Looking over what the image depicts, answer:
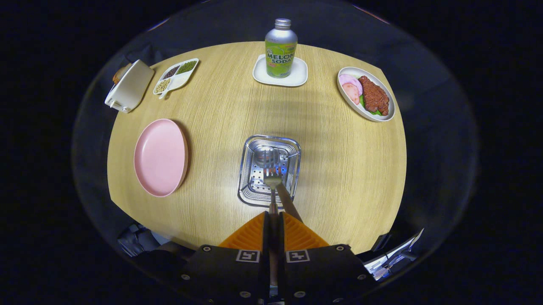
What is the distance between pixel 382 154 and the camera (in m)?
0.280

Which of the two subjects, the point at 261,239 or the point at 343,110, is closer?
the point at 261,239

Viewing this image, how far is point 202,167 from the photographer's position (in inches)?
10.87

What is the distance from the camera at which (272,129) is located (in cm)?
28.4

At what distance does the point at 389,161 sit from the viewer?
10.91 inches

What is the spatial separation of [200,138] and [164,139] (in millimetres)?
113

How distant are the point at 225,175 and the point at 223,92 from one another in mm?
231

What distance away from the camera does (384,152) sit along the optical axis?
0.280 metres

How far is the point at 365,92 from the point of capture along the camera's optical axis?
27.6 centimetres

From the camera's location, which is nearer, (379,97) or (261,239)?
(261,239)

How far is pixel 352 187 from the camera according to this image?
0.273 metres

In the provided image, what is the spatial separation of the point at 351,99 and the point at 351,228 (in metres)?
0.362

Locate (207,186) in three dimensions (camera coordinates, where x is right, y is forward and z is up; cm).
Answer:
(-14.8, 27.3, -7.1)

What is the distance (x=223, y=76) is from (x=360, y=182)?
46.8 centimetres

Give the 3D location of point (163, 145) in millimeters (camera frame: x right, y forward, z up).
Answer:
(-281, 268, 35)

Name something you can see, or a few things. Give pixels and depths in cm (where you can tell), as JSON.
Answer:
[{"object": "soda bottle", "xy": [280, 48]}, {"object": "spoon", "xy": [265, 157]}, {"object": "wire cutlery holder", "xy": [248, 187]}, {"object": "white container", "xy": [129, 86]}, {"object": "brown handle", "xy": [288, 202]}, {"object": "round wooden table", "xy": [339, 169], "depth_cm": 27.7}]

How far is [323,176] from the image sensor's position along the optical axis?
27.6cm
